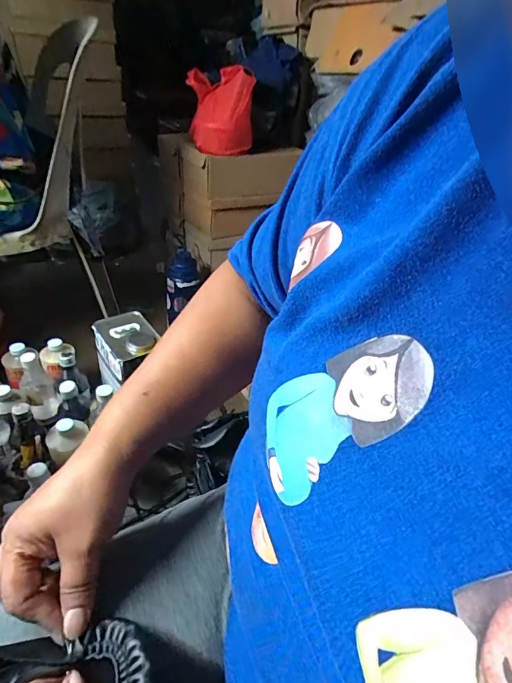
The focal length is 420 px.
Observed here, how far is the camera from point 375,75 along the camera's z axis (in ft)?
0.685

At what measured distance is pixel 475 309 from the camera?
15.7 centimetres

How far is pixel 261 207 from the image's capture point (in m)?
1.142

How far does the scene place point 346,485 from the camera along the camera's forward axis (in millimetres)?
162

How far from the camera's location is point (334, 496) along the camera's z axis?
164 millimetres

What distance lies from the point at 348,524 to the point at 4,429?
2.677 ft

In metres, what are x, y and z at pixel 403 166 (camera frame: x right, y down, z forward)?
(0.066, -0.078, 0.187)

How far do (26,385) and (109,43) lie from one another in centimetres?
128.6

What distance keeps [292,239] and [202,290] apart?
110mm

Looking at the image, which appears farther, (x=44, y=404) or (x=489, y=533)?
(x=44, y=404)

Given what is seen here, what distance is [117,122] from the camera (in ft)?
5.531

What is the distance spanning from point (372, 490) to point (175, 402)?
192 millimetres

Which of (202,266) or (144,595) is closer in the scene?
(144,595)

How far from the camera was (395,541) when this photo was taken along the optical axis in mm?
145

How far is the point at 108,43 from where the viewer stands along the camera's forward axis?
1456 mm

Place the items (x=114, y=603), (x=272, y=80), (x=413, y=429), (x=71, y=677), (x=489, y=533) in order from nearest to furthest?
(x=489, y=533), (x=413, y=429), (x=71, y=677), (x=114, y=603), (x=272, y=80)

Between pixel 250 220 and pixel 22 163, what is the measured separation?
1.820 feet

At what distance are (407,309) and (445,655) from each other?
118mm

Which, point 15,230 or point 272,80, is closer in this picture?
point 15,230

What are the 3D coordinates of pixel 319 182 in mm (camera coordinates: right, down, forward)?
(36, -91, 237)

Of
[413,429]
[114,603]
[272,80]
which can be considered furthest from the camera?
[272,80]

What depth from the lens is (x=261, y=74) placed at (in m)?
1.002

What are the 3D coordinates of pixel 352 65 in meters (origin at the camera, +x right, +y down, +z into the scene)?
(0.206, -0.589, 0.886)
